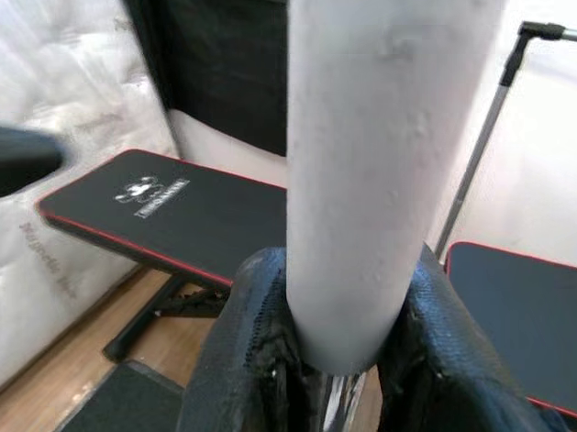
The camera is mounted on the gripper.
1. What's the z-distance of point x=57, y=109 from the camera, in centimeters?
84.3 centimeters.
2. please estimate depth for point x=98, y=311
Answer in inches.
41.6 inches.
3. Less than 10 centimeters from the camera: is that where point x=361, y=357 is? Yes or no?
Yes.
